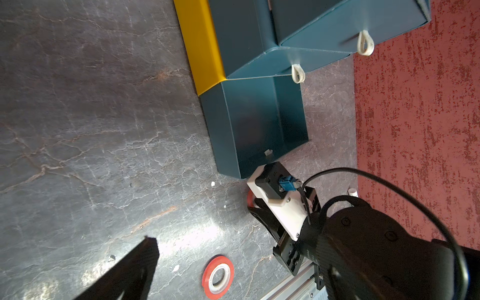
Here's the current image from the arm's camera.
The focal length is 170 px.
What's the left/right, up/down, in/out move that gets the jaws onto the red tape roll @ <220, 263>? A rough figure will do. left: 1 inch, down: 7 inches and forward: 4 inches
